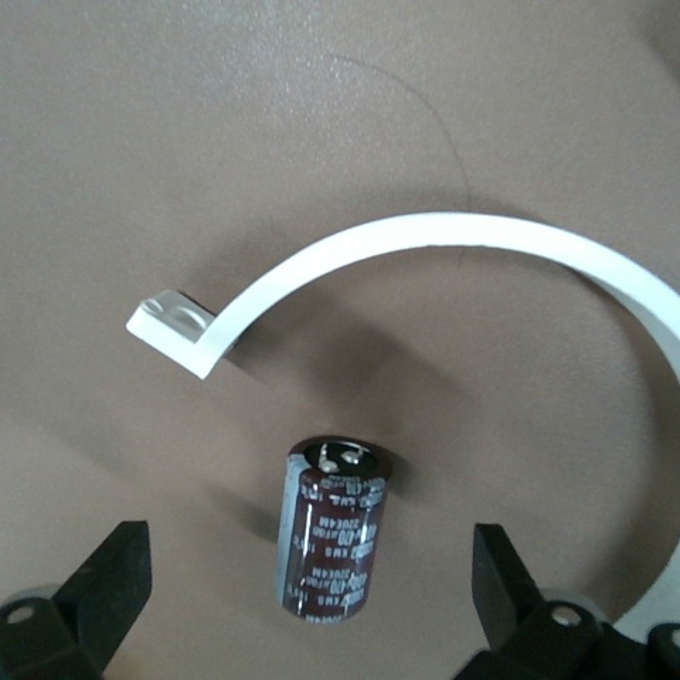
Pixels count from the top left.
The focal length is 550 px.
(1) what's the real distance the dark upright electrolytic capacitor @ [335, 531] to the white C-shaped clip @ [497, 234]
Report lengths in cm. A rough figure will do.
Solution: 9 centimetres
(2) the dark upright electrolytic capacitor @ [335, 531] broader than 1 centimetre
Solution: yes
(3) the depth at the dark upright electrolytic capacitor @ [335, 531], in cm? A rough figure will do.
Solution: 15 centimetres
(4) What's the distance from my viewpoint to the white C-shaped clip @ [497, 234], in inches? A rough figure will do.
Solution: 5 inches
